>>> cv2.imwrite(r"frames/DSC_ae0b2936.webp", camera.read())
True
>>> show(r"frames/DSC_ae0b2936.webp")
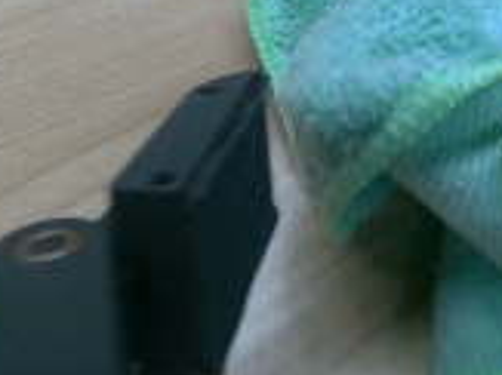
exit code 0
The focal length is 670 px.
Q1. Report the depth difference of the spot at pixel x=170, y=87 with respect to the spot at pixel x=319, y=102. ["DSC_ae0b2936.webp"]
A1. 7.2cm.

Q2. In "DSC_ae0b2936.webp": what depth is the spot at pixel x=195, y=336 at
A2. 8.3cm.

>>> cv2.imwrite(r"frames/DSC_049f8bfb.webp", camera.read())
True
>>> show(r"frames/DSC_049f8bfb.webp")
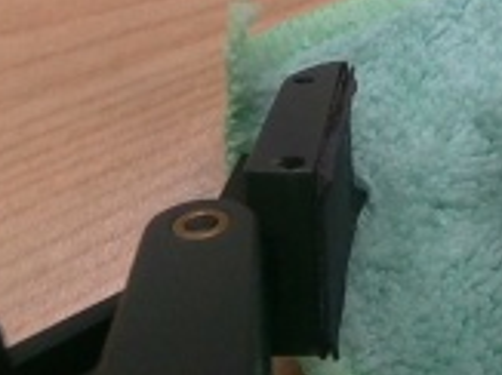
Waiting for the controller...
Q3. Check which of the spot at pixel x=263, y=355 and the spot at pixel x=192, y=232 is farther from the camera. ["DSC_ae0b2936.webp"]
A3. The spot at pixel x=263, y=355.

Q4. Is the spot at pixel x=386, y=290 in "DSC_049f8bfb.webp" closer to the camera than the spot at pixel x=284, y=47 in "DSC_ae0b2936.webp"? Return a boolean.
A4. True

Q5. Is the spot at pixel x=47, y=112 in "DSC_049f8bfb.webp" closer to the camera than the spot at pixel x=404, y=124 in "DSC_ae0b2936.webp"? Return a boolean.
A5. False

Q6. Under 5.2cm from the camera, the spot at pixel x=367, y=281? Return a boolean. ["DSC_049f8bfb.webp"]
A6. False

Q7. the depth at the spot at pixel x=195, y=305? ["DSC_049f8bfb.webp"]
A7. 6.4cm.

